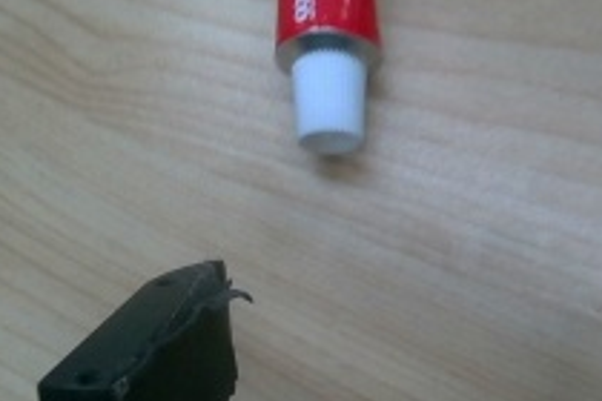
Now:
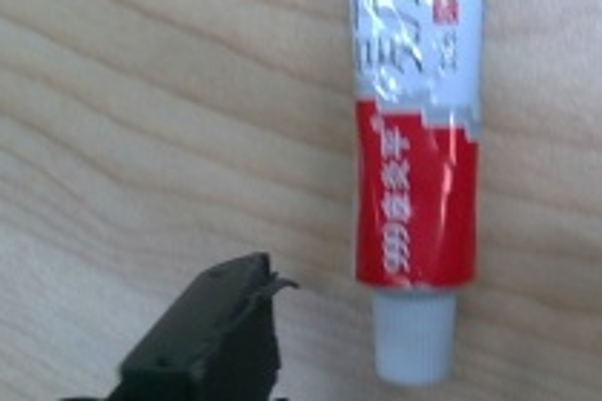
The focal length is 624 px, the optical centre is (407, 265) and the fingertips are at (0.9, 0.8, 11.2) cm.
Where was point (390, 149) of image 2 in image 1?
out of view
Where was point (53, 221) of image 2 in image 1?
[36, 69]
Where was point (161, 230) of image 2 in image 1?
[124, 71]
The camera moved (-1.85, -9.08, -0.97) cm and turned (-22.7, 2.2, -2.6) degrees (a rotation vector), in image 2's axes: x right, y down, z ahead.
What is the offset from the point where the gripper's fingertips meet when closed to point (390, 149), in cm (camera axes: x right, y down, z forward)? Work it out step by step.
In image 1: out of view, so can't triangulate
Depth by eye: about 9.7 cm
Right of the camera = (x - centre x) * depth / focal length = (390 - 407) * 9.7 / 624 = -0.3 cm
Down from the camera = (y - centre y) * depth / focal length = (149 - 265) * 9.7 / 624 = -1.8 cm
Offset = (right, down, depth) - fingertips = (-0.3, -1.8, 9.7) - (0.9, 0.8, 11.2) = (-1.2, -2.6, -1.5) cm
Between the fingers? no
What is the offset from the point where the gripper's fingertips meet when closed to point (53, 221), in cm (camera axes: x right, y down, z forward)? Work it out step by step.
In image 1: (36, 69)
Lens distortion: small
Corrected for the turn = (36, 69) rotated by (22.7, -2.2, 2.6) degrees = (-82, -298)
Shift in y = -298 - 221 = -519 px
Pixels from centre = -298 - 265 = -563 px
Depth = (focal length * move down - pixels from centre * move ahead) / shift = (624 * (-9.08) - (-563) * (-0.97)) / (-519) = (-5665.92 - 546.11) / (-519) = -6212.03 / (-519) = 12.0 cm
Right of the camera = (x - centre x) * depth / focal length = (53 - 407) * 12.0 / 624 = -6.8 cm
Down from the camera = (y - centre y) * depth / focal length = (221 - 265) * 12.0 / 624 = -0.8 cm
Offset = (right, down, depth) - fingertips = (-6.8, -0.8, 12.0) - (0.9, 0.8, 11.2) = (-7.7, -1.6, 0.8) cm
Between the fingers? no
